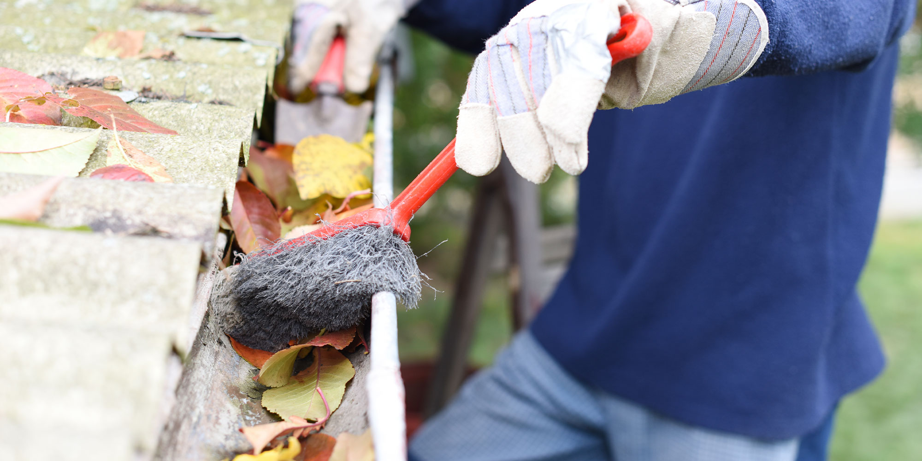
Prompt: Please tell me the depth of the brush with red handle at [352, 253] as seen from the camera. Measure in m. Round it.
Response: About 0.41 m

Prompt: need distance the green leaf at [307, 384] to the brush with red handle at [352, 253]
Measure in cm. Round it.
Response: About 8 cm

